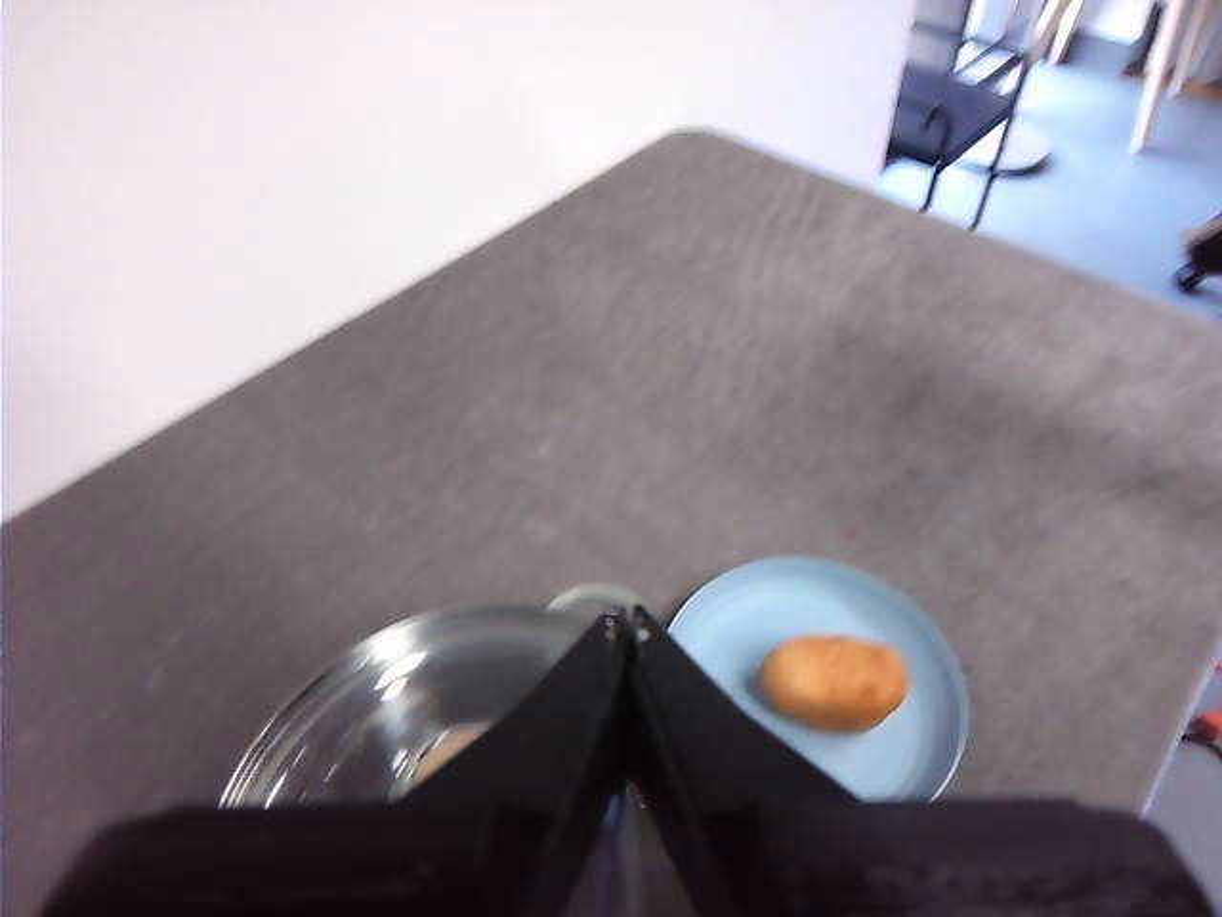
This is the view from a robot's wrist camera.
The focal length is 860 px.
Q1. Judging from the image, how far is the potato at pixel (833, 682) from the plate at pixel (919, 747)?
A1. 74 mm.

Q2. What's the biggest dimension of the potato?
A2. 95 mm.

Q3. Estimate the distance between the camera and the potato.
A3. 539 mm.

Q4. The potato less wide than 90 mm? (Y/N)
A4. Y.

